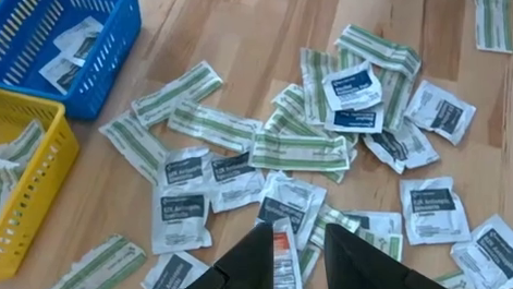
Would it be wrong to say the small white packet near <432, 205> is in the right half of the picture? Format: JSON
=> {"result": "no"}
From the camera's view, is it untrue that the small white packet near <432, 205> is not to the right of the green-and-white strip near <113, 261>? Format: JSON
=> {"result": "yes"}
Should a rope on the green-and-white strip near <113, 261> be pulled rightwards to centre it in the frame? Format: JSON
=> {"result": "yes"}
